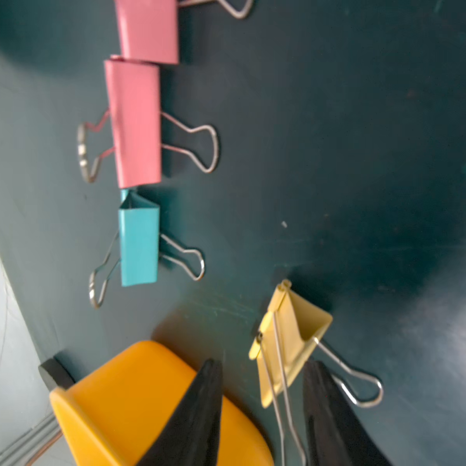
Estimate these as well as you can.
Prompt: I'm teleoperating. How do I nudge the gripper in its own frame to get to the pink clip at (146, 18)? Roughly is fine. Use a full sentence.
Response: My fingers reach the pink clip at (146, 18) once I move 4 centimeters to the left, 11 centimeters up and 6 centimeters forward.

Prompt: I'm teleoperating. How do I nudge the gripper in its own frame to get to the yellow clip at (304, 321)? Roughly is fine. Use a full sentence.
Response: My fingers reach the yellow clip at (304, 321) once I move 2 centimeters to the right, 1 centimeter up and 2 centimeters forward.

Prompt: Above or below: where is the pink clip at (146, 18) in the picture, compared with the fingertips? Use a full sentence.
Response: The pink clip at (146, 18) appears above the fingertips in the picture.

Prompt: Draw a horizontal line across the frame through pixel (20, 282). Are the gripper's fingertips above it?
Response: No.

